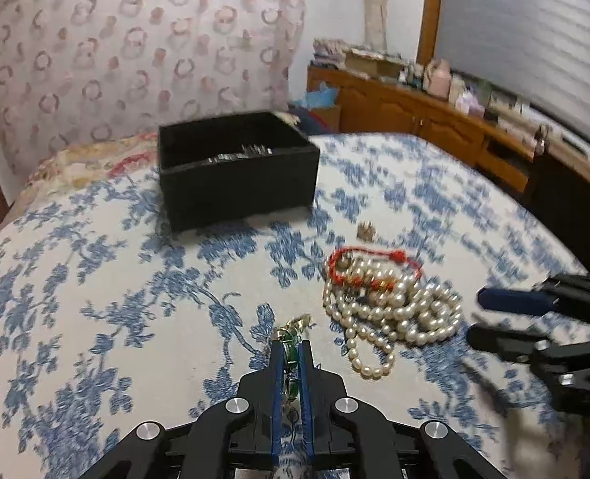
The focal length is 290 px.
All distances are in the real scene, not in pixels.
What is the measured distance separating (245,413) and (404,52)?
2301 mm

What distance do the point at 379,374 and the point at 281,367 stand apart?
7.1 centimetres

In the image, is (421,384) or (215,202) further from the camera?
(215,202)

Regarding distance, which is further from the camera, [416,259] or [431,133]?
[431,133]

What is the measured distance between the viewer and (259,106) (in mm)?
2064

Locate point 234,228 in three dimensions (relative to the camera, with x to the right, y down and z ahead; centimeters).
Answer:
(-4.9, -0.9, 23.1)

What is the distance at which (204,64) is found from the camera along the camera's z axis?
1.682m

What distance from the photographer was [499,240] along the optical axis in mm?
258

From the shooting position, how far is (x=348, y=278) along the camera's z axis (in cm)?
18.1

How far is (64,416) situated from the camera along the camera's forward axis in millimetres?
98

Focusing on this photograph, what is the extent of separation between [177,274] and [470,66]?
2018 millimetres

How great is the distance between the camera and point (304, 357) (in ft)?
0.326

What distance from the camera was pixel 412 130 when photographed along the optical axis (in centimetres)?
141.7

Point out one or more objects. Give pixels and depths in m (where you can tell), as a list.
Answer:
- black open box [238,172]: 0.212 m
- red cord bracelet [373,258]
- green pendant [290,339]
- small gold trinket [366,229]: 0.232 m
- wooden sideboard [432,114]: 1.280 m

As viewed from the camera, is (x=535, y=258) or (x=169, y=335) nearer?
(x=169, y=335)

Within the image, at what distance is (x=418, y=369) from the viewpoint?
0.475 feet

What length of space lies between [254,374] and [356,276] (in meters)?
0.108

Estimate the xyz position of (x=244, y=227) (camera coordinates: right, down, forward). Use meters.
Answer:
(-0.041, -0.010, 0.233)
